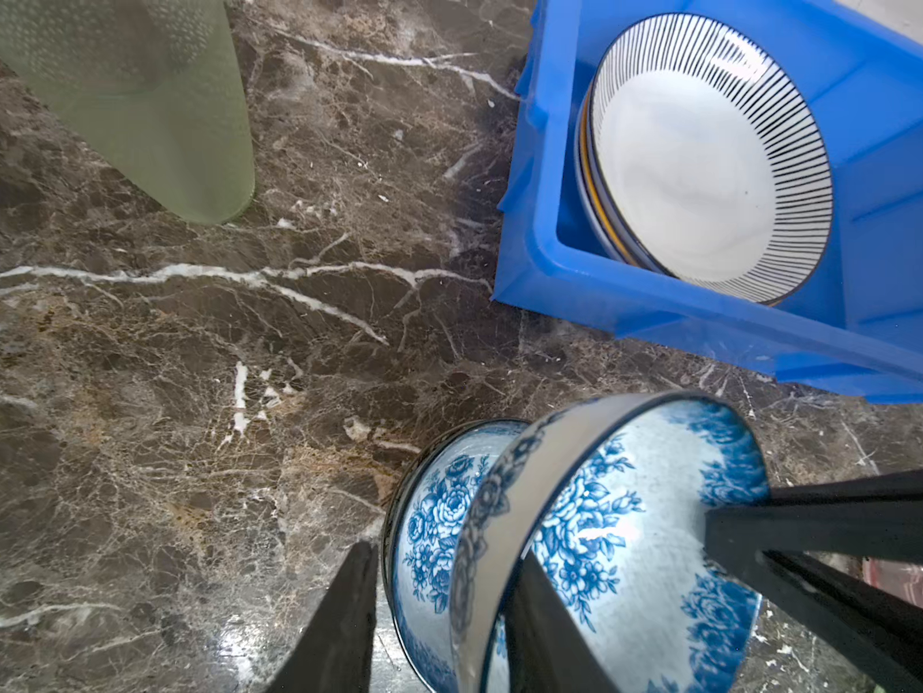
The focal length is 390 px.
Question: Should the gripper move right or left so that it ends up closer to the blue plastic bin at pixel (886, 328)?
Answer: Right

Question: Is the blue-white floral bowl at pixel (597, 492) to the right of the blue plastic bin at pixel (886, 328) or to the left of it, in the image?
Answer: Left

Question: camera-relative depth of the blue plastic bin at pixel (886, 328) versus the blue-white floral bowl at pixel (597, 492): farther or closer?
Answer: Farther

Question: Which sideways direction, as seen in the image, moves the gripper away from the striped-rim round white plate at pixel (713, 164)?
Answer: Left

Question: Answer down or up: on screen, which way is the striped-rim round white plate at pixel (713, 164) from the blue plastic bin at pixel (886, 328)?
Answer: Up

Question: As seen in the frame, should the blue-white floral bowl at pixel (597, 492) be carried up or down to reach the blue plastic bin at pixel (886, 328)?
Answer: Up

